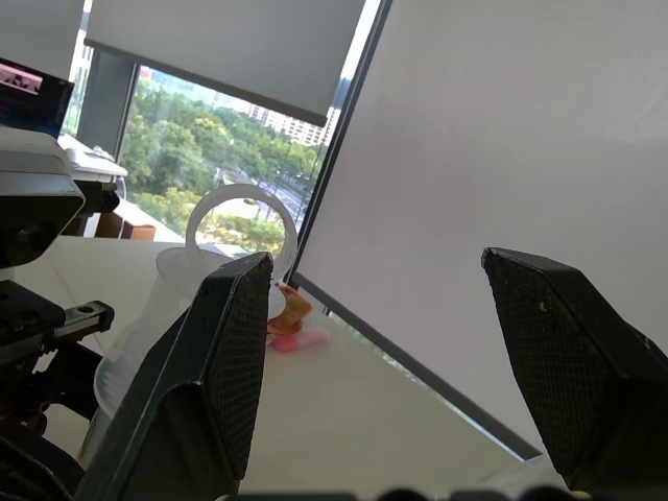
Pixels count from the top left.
[INFO] farther item, the point at x=569, y=380 vs the point at x=500, y=110: the point at x=500, y=110
[INFO] distant one of the point at x=353, y=156, the point at x=37, y=421: the point at x=353, y=156
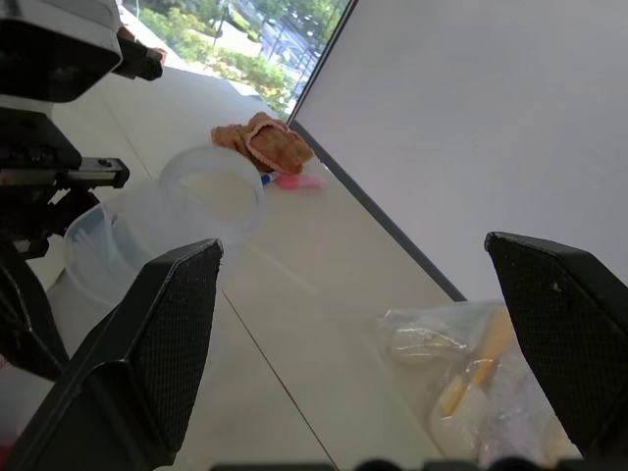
[INFO] farther item, the point at x=375, y=94 vs the point at x=452, y=381: the point at x=375, y=94
[INFO] distant one of the point at x=291, y=111, the point at x=150, y=362: the point at x=291, y=111
